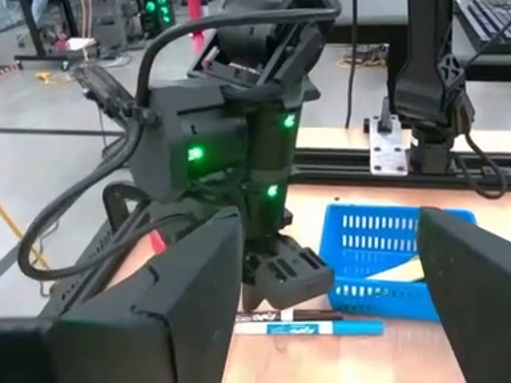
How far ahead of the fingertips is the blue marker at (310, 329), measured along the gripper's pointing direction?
22.0 cm

